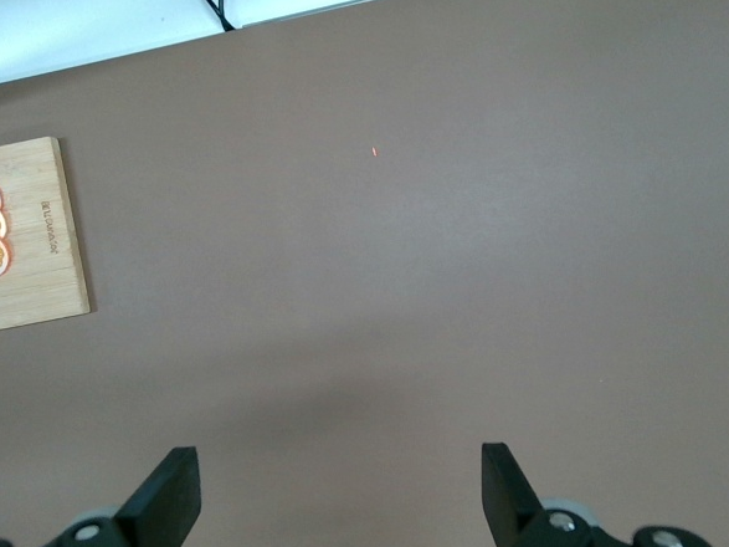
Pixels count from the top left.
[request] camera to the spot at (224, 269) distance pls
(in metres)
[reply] 0.640
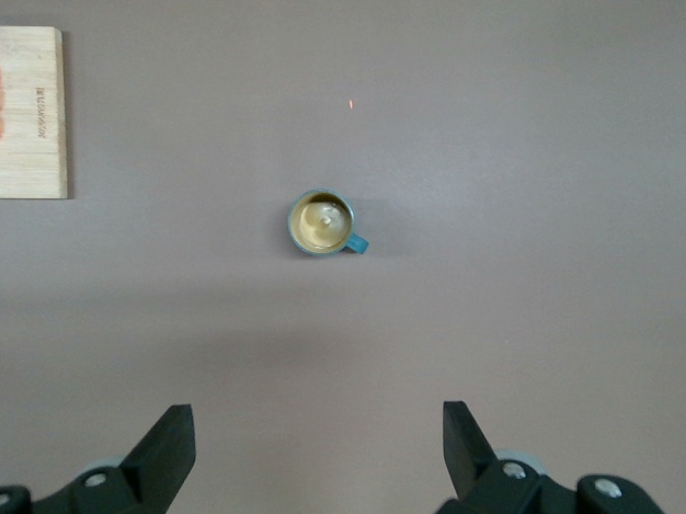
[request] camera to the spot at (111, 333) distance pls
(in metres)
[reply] 0.640
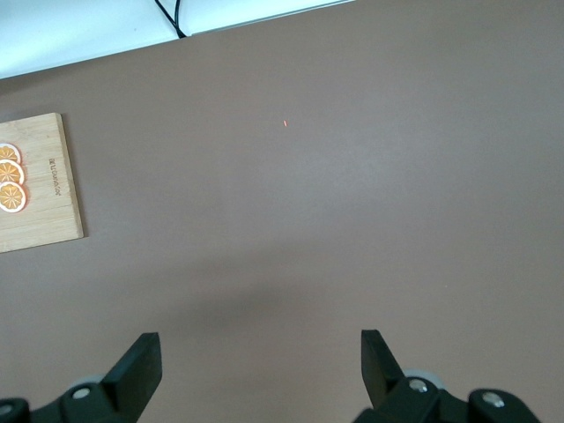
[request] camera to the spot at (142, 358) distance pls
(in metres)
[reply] 0.130
